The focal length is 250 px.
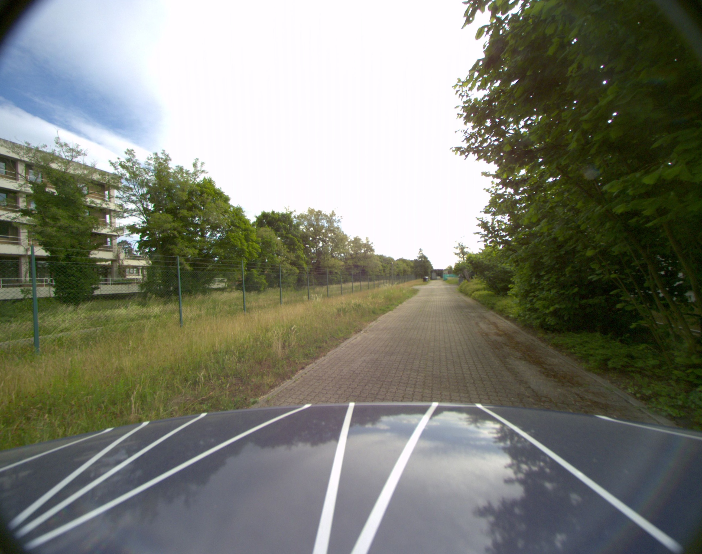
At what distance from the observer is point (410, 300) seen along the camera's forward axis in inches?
729

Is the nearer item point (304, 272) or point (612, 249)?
point (612, 249)

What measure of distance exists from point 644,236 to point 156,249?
89.1ft

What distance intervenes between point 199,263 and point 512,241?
71.6 ft

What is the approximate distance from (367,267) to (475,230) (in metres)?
62.5

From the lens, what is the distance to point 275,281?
1294 inches

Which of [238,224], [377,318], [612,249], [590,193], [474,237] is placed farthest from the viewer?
[238,224]

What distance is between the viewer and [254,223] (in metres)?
32.4

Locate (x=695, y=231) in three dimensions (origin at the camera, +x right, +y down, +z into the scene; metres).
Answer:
(2.48, -0.35, 1.78)

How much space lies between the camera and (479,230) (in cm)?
771

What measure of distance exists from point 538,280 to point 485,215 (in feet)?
6.50

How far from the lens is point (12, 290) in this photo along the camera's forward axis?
68.8 ft

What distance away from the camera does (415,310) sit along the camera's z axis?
12.4 meters

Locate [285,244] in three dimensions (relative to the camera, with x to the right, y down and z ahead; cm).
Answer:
(-967, -507, 3558)

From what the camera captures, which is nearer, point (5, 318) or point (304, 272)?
point (5, 318)

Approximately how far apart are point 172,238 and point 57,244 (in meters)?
6.63

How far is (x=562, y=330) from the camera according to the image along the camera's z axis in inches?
200

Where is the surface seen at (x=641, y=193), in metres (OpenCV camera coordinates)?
(1.98, -0.59, 1.69)

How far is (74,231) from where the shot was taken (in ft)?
50.6

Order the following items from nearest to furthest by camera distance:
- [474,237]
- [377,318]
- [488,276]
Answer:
[474,237]
[377,318]
[488,276]

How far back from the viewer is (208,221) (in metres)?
20.9

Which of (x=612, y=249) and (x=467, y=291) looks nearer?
(x=612, y=249)

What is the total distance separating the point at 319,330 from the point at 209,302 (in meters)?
14.7
